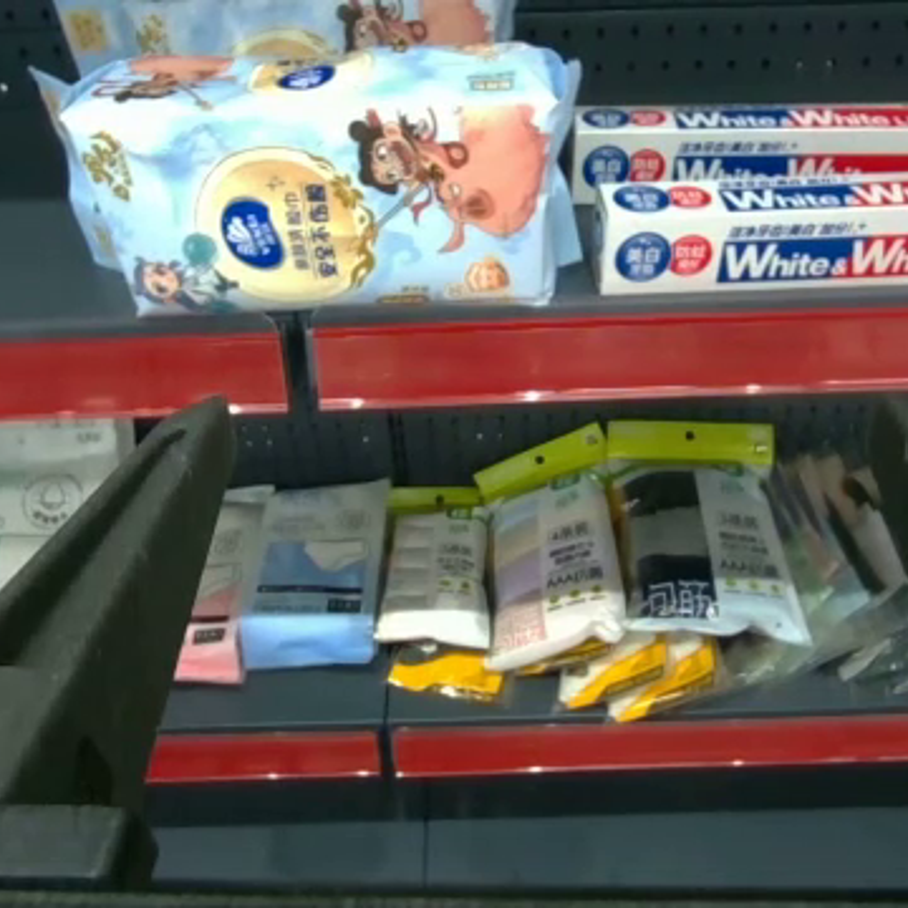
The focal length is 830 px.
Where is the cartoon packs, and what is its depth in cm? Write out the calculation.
Location: (308, 165)
Edge pixels: (318, 62), (324, 304)
Size in the image = sqrt((324 - 318)**2 + (304 - 62)**2) = 242 px
True size ~ 10.5 cm
Distance from the camera = focal length * true size / size in the image = 830 * 10.5 / 242 = 36.0 cm
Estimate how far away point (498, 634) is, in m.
0.725
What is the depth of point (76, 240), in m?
0.477
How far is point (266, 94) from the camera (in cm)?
34.8
